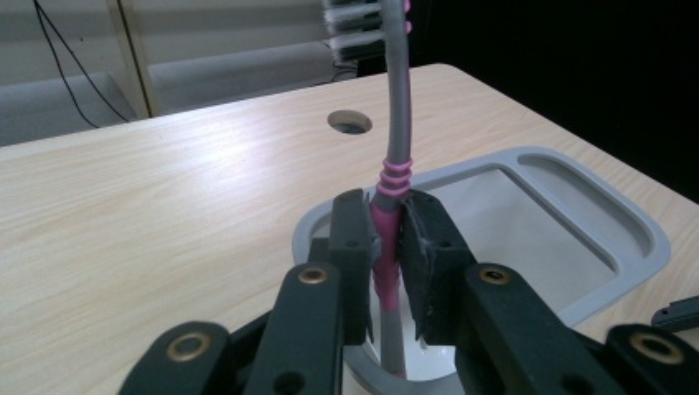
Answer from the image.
(1) Find the depth of the grey holder near [633, 239].
Solution: 0.153 metres
(2) dist the grey holder near [633, 239] to the surface at [248, 28]?
Solution: 1.530 metres
(3) In terms of depth, which comes first from the camera: the surface at [422, 97] or the toothbrush near [396, 130]?
Solution: the toothbrush near [396, 130]
(4) For the surface at [91, 122] and the surface at [440, 88], whose distance to the camera is larger?
Solution: the surface at [91, 122]
(5) What is the Euclidean distance between the surface at [190, 171] and the surface at [422, 97]?
Solution: 0.299 metres
(6) What's the distance from my viewpoint to the surface at [218, 280]?
Solution: 0.230 metres
(7) Which is more close to camera, the surface at [190, 171] or the surface at [248, 28]?
Solution: the surface at [190, 171]
(8) What distance separates the surface at [185, 185] from the camera?
Solution: 0.287 metres
